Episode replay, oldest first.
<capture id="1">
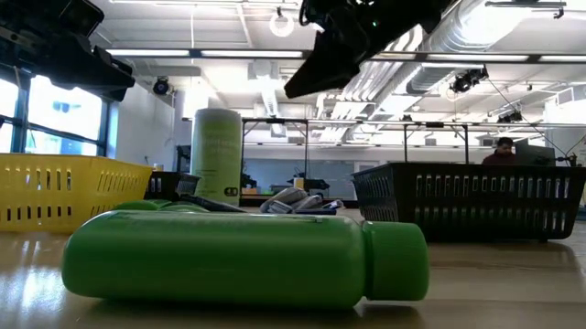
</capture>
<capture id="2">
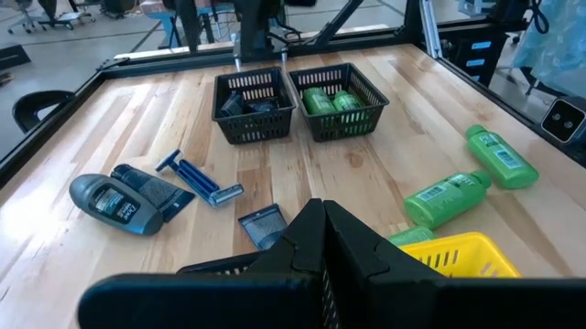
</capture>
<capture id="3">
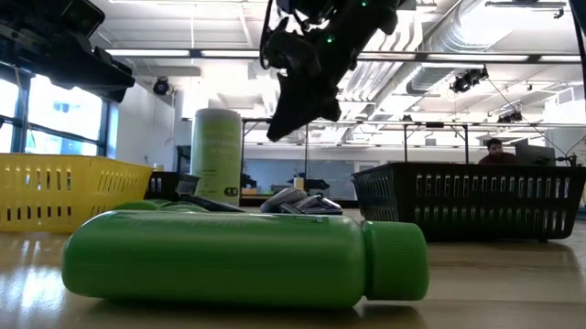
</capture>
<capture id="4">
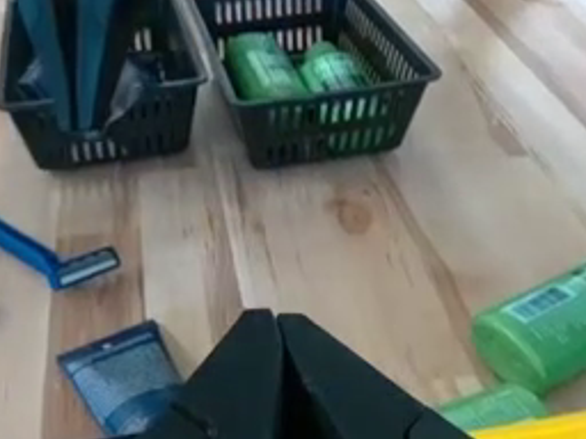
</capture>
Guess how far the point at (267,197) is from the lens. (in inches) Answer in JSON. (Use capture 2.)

{"result_in": 13.5}

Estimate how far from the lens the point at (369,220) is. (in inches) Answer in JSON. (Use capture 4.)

{"result_in": 15.2}

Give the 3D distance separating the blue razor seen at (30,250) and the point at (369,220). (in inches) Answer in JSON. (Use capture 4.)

{"result_in": 6.7}

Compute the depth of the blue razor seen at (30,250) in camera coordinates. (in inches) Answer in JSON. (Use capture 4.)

{"result_in": 13.8}

